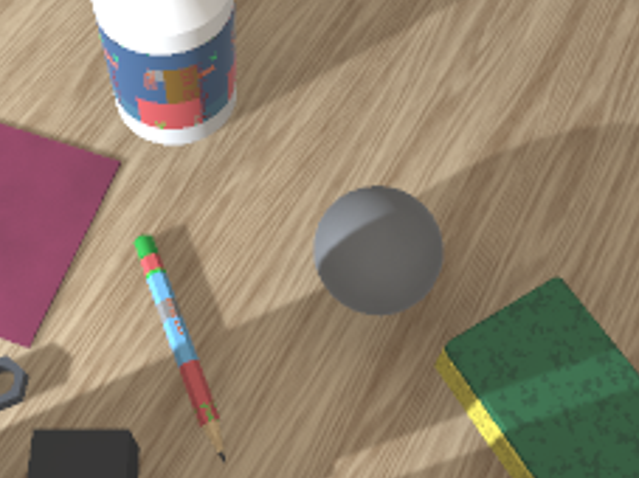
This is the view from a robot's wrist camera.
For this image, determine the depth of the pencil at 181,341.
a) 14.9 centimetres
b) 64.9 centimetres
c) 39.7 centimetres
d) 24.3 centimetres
c

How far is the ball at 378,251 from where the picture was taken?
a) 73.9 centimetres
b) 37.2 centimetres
b

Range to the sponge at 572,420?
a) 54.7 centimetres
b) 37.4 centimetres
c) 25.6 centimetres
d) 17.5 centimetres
b

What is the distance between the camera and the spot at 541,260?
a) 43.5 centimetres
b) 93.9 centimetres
a

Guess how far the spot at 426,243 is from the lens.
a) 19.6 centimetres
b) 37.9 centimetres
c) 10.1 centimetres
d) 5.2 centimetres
b

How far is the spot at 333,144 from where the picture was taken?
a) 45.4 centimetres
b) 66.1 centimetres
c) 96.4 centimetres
a

